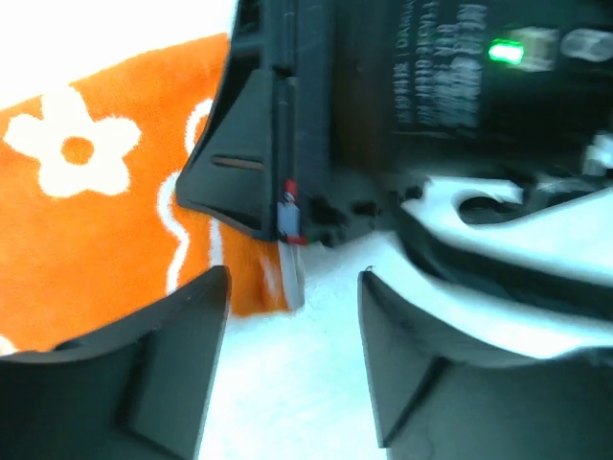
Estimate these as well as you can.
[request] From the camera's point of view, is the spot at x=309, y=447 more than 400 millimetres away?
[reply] no
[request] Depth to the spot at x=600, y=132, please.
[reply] Approximately 8 centimetres.
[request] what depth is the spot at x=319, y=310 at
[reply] It's roughly 22 centimetres from the lens.
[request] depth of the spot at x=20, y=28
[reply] It's roughly 17 centimetres from the lens.
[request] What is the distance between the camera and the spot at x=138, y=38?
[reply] It's about 18 centimetres away.
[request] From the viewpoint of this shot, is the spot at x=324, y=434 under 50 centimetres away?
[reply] yes
